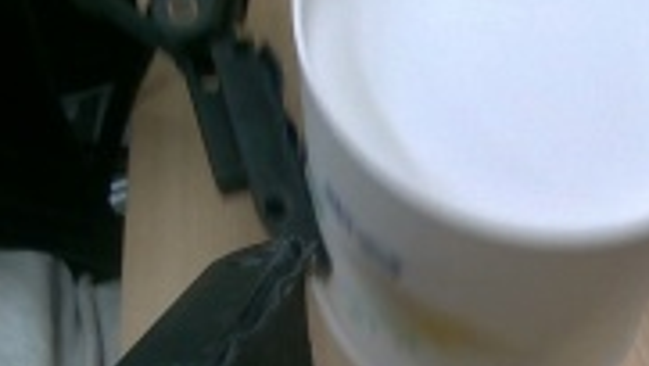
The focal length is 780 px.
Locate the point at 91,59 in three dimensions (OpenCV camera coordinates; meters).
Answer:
(-0.110, -0.059, 0.420)

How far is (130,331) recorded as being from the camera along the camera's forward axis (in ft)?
1.026

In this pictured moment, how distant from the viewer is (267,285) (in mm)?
86

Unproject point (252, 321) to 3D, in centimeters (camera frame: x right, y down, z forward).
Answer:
(-0.7, 1.4, 8.0)

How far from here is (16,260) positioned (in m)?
0.362

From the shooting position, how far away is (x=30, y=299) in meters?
0.333

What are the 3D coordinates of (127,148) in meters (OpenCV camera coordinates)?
(-0.094, -0.016, 0.418)

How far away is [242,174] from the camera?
0.433 ft

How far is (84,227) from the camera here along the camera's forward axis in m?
0.390

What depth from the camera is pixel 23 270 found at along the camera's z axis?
0.356 metres

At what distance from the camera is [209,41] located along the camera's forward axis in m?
0.136

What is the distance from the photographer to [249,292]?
84mm
